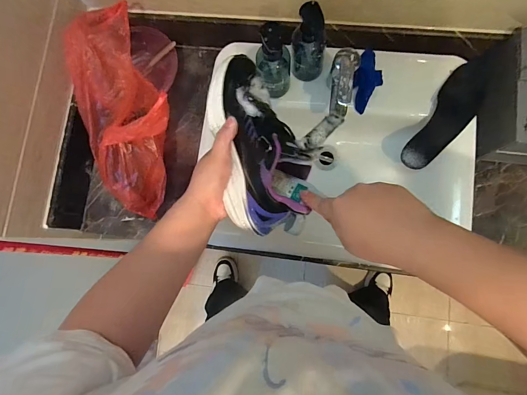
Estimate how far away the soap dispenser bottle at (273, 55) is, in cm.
57.0
